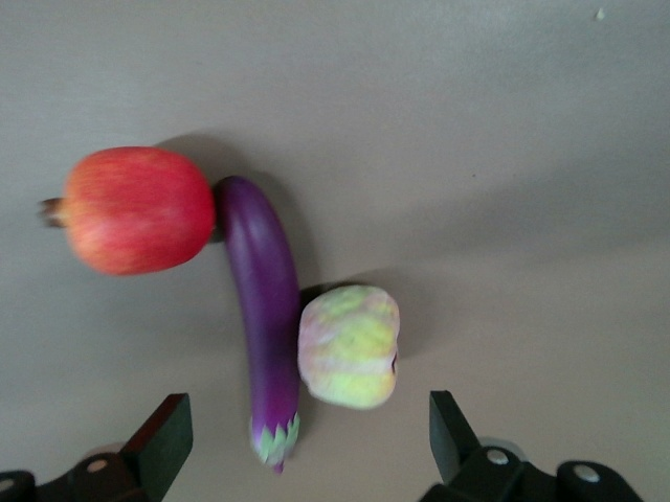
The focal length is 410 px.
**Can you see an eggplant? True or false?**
True

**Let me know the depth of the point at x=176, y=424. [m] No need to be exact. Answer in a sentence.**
The point at x=176, y=424 lies at roughly 0.14 m from the camera.

